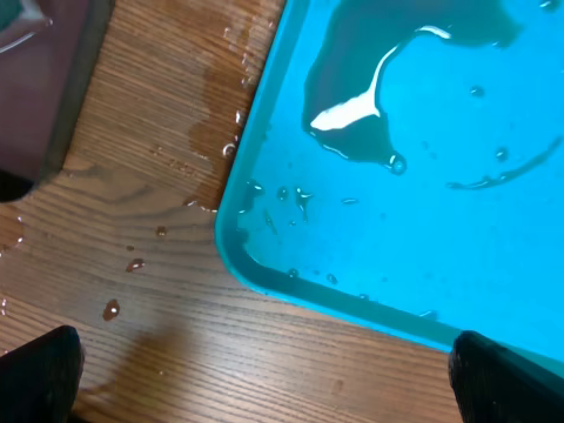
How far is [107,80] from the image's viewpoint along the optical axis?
248 millimetres

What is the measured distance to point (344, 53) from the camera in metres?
0.253

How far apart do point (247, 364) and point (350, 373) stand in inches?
3.27

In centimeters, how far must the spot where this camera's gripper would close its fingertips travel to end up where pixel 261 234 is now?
18.2

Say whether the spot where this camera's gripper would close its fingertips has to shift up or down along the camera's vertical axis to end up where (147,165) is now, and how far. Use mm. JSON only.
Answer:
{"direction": "up", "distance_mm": 66}

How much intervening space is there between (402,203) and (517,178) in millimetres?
85

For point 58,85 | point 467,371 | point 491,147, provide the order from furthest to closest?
point 491,147 → point 58,85 → point 467,371

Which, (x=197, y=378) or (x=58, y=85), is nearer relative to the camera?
(x=58, y=85)

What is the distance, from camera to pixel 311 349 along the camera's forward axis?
0.985ft

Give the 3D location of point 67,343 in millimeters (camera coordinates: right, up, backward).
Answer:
(-51, -31, -87)

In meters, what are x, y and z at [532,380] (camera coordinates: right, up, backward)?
(0.045, -0.030, -0.070)

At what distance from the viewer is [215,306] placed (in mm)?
288

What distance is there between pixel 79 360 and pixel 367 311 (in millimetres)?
224

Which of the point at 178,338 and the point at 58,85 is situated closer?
the point at 58,85

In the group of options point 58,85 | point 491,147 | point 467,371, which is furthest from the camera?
point 491,147

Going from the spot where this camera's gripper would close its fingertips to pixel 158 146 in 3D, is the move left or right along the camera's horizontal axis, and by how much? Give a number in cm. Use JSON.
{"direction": "left", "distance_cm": 8.1}

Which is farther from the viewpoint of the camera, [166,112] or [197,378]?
[197,378]

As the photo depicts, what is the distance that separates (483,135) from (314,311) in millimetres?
175

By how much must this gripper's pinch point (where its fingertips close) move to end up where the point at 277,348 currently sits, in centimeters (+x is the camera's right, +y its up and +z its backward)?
(0.1, -7.3, -20.3)

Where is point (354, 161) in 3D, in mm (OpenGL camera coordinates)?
(50, 35, -269)

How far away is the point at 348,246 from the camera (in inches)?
11.09

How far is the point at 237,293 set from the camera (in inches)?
11.29

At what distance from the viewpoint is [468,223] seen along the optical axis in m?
0.284

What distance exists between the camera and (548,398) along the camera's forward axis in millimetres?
66

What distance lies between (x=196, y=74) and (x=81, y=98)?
0.078 m

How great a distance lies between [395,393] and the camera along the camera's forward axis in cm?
31.3

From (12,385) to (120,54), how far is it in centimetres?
22.9
